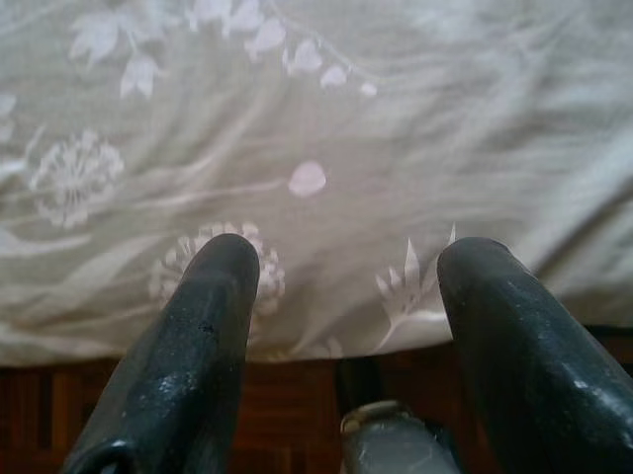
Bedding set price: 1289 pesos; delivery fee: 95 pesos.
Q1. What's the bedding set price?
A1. 1289 pesos

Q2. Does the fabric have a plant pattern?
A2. Yes, it has pale leaves and flowers on it.

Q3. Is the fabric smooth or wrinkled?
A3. Slightly wrinkled

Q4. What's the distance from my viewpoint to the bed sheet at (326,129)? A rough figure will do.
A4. Approximately 216 mm.

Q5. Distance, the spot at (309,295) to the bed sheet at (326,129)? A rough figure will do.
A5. It's about 92 mm.

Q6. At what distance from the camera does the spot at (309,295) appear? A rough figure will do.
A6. The camera is 219 mm from the spot at (309,295).

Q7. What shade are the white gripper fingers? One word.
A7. Black

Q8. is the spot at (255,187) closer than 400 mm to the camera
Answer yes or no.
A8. Yes

